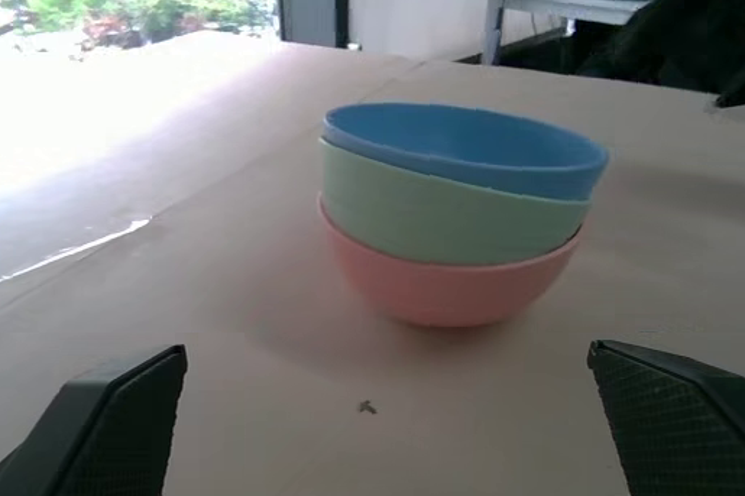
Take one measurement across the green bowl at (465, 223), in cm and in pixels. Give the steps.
Real size ≈ 10.6 cm
Edges: (325, 191), (562, 245)
Apparent size = √((562 - 325)² + (245 - 191)²) = 243 px
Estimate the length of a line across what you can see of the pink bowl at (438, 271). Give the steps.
Real size ≈ 10.0 cm
Edges: (334, 256), (549, 287)
Apparent size = √((549 - 334)² + (287 - 256)²) = 217 px
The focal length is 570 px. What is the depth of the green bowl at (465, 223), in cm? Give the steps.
Depth = focal length × real size / apparent size = 570 × 10.6 / 243 = 24.9 cm
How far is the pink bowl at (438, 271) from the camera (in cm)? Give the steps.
Depth = focal length × real size / apparent size = 570 × 10.0 / 217 = 26.3 cm
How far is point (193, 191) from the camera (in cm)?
42.1
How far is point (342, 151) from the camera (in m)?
0.239
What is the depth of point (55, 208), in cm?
40.3
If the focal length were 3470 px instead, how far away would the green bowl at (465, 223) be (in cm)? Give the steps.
Depth = focal length × real size / apparent size = 3470 × 10.6 / 243 = 151.4 cm
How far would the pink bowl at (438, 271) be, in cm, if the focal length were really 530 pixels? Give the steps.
Depth = focal length × real size / apparent size = 530 × 10.0 / 217 = 24.4 cm
